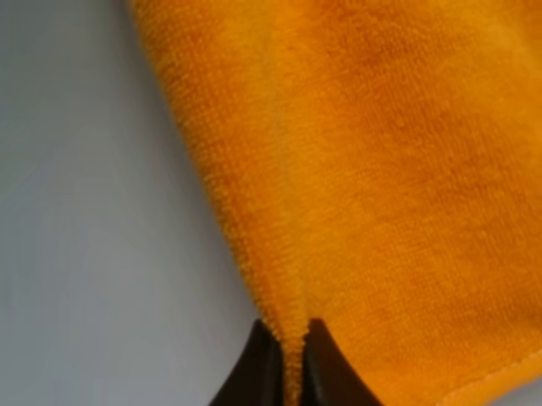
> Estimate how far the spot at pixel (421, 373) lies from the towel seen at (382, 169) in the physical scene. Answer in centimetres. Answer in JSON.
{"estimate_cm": 6.4}
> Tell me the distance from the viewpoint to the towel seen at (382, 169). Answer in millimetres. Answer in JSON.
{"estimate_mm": 161}
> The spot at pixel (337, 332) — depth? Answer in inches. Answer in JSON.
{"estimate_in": 6.1}
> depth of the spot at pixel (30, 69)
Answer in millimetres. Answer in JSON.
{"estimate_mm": 163}
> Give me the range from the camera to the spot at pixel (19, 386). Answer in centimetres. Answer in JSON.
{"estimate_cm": 18.2}
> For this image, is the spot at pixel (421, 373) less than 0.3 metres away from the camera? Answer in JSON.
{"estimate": true}
